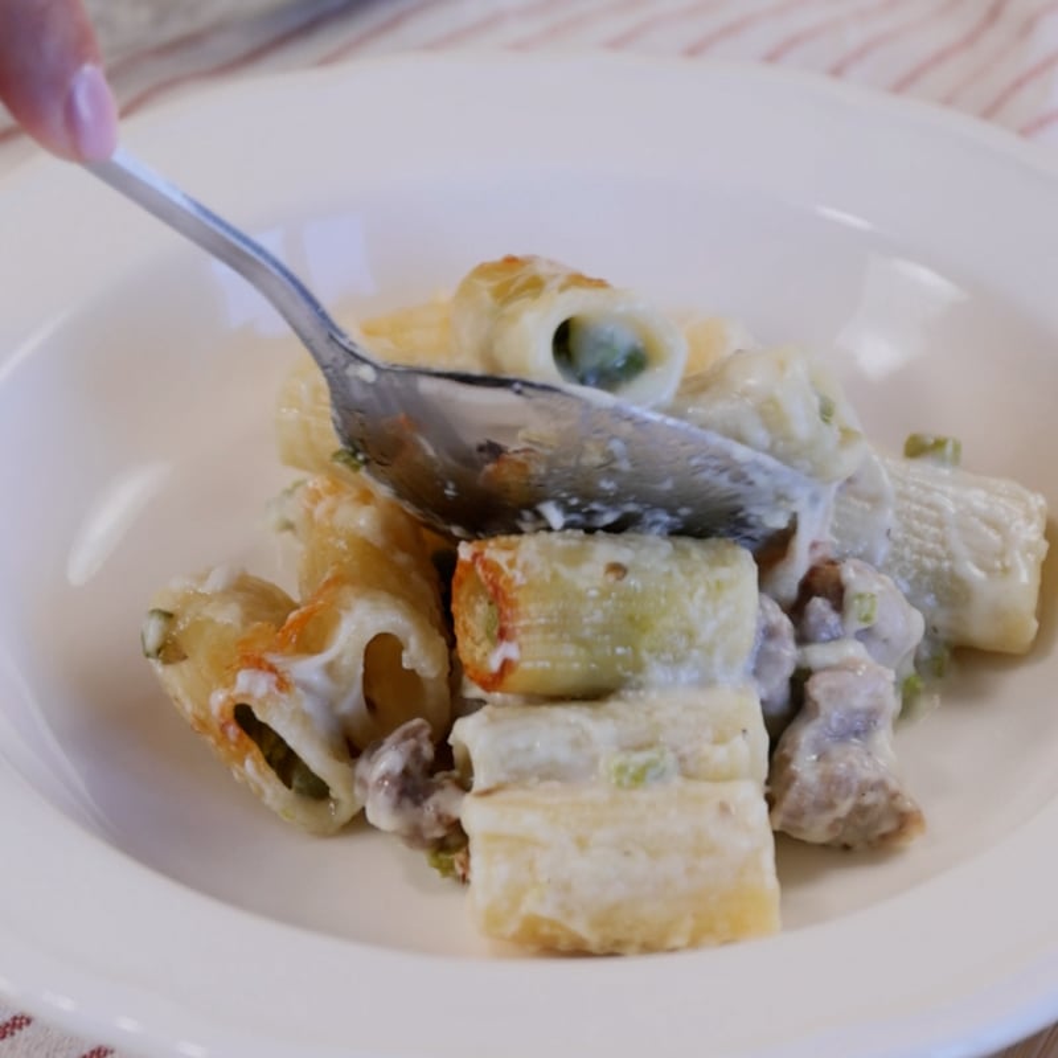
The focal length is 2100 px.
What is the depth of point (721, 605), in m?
0.32
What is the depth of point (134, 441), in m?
0.40
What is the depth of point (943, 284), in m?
0.40
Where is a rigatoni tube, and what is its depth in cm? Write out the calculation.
Position in the image: (620, 821)
Edge pixels: (462, 819), (769, 824)
Span in the image = √((769 - 462)² + (824 - 819)²) = 307 px
True span ≈ 4.4 cm
Depth = focal length × true span / span in the image = 2100 × 4.4 / 307 = 30.1 cm
